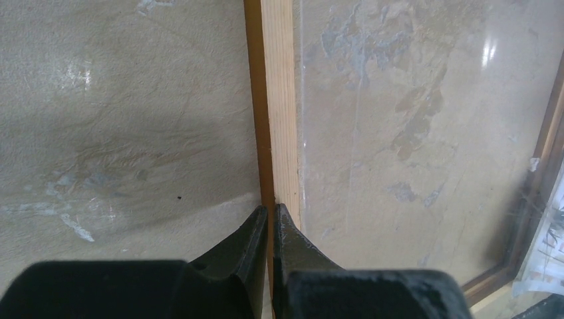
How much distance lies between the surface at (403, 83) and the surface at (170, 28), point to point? 5.7 inches.
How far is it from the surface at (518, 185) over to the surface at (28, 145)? 16.2 inches.
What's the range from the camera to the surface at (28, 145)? 4.4 inches.
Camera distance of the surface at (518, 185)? 12.2 inches.
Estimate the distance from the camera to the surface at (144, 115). 5.0 inches.
